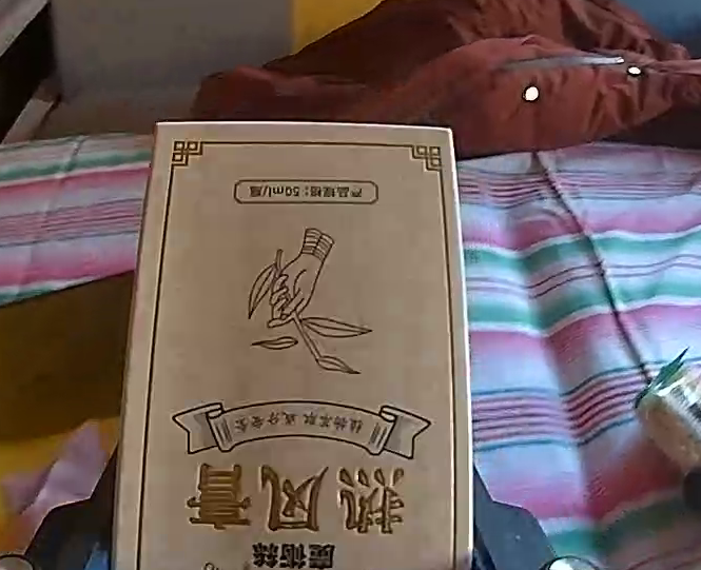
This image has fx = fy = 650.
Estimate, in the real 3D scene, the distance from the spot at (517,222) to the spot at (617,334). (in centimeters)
11.1
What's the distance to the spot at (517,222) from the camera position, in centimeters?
41.8
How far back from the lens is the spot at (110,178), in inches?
17.0
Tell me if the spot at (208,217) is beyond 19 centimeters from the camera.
No.
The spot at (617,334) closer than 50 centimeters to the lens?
Yes.
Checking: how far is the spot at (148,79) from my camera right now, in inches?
36.9
